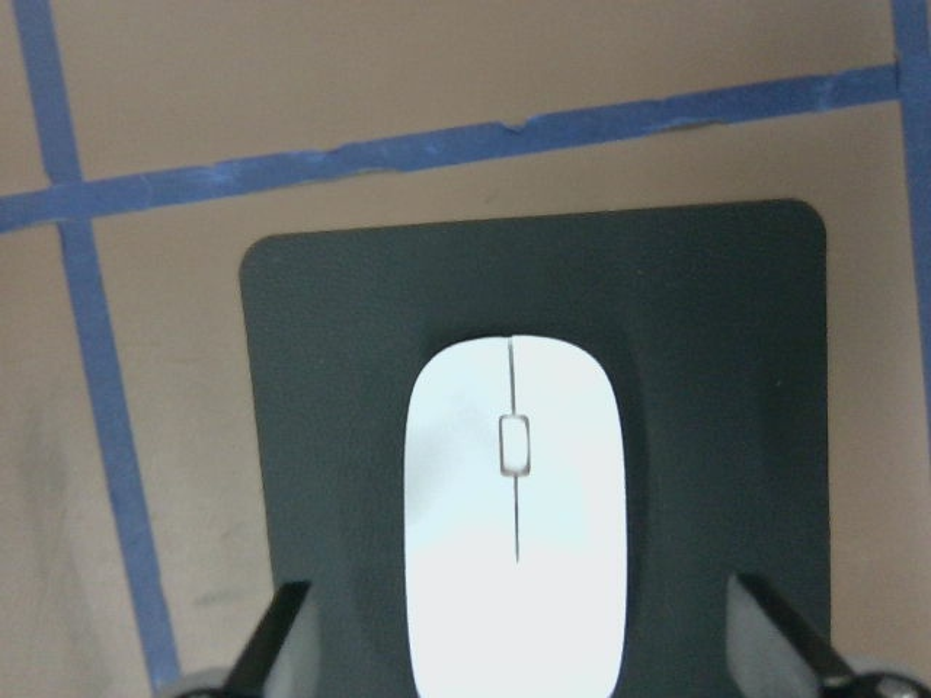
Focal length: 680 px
Image up/down needed from the tool axis for the mouse:
Up.
